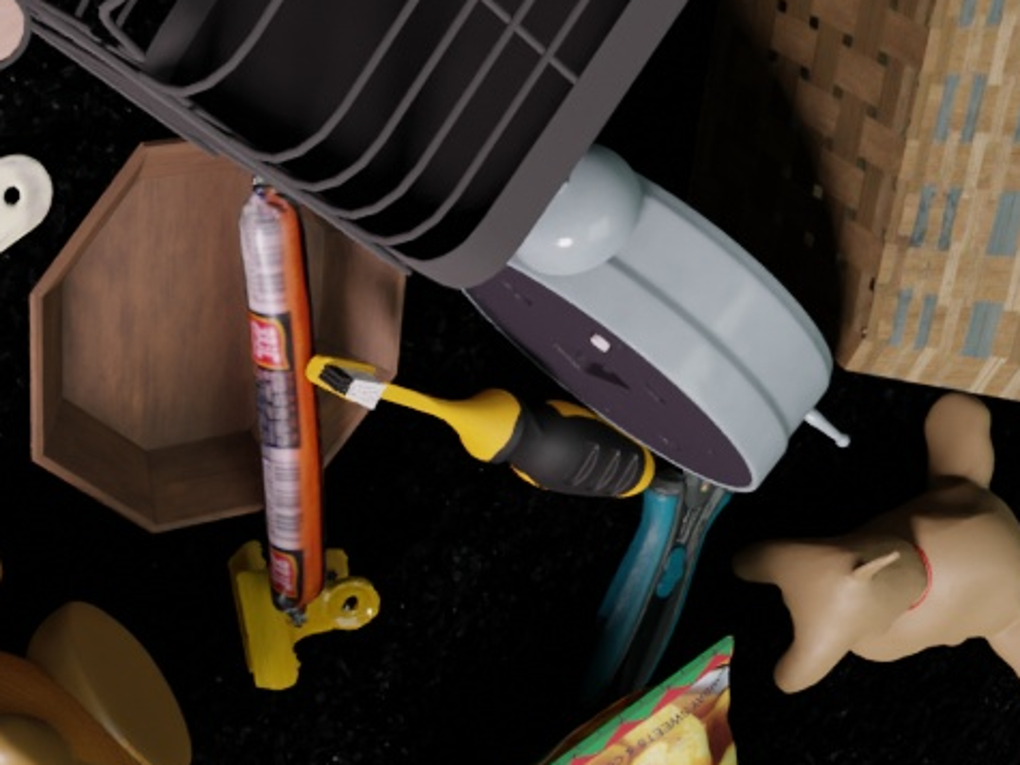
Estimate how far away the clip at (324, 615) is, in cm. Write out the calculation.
Edge pixels: (235, 606), (380, 606)
Actual span ≈ 4.9 cm
Span in the image = 380 - 235 = 145 px
Focal length ≈ 1970 px
Distance = focal length · actual span / span in the image = 1970 · 4.9 / 145 = 66.6 cm
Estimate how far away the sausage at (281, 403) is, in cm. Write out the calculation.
Edge pixels: (267, 185), (301, 615)
Actual span ≈ 13.0 cm
Span in the image = √((301 - 267)² + (615 - 185)²) = 431 px
Distance = focal length · actual span / span in the image = 1970 · 13.0 / 431 = 59.4 cm
